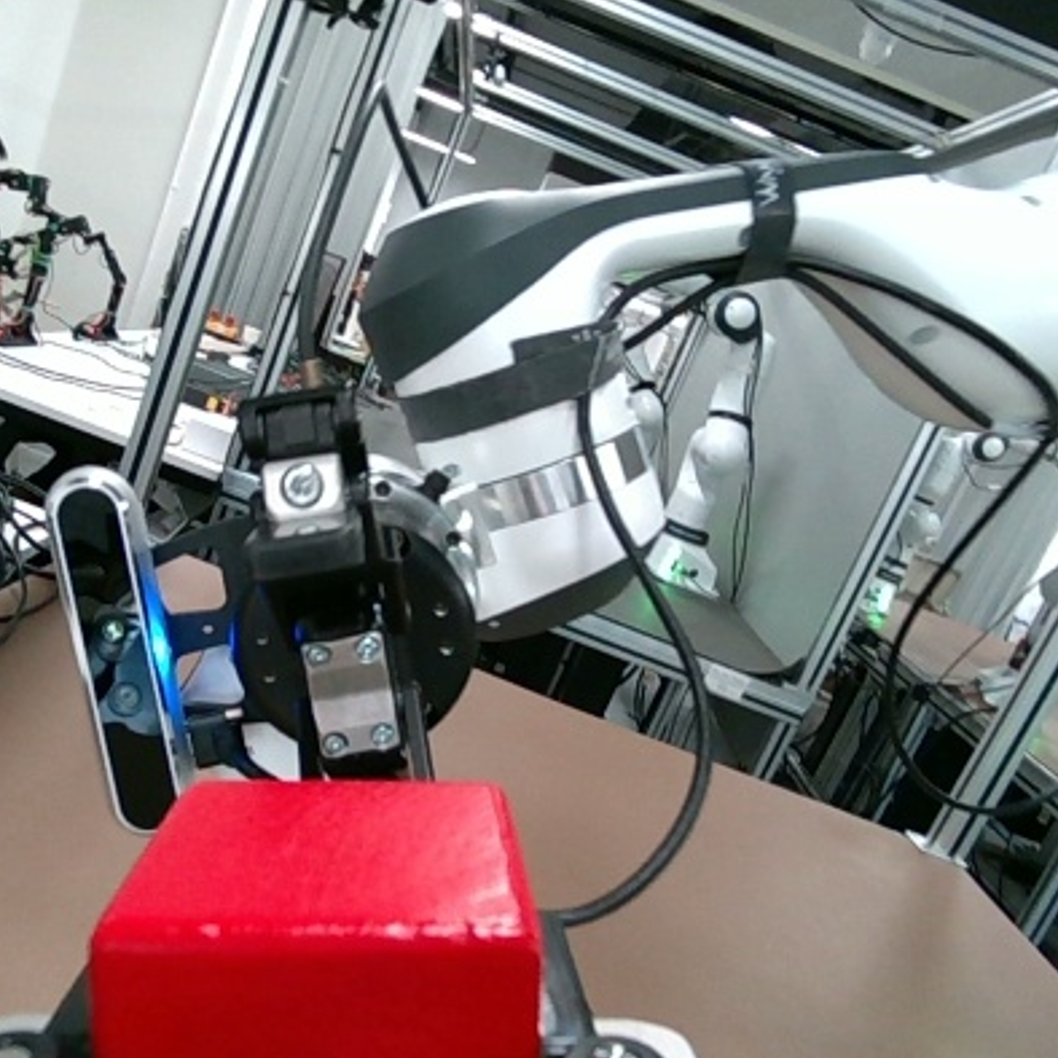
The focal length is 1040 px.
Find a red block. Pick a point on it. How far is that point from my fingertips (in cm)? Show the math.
Where the fingertips would meet: pixel (337, 966), depth: about 16.4 cm
Red block: pixel (315, 957), depth: about 11.3 cm
Ahead = object depth - fingertip depth = 11.3 - 16.4 = -5.1 cm
Right of the fingertips: about 0.1 cm
Down from the fingertips: about -2.0 cm
Total distance = sqrt(ahead^2 + right^2 + down^2) = sqrt((-5.1)^2 + 0.1^2 + (-2.0)^2) = 5.5 cm
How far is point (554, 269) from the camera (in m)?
0.432
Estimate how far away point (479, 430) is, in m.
0.440
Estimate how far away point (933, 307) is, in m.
0.442
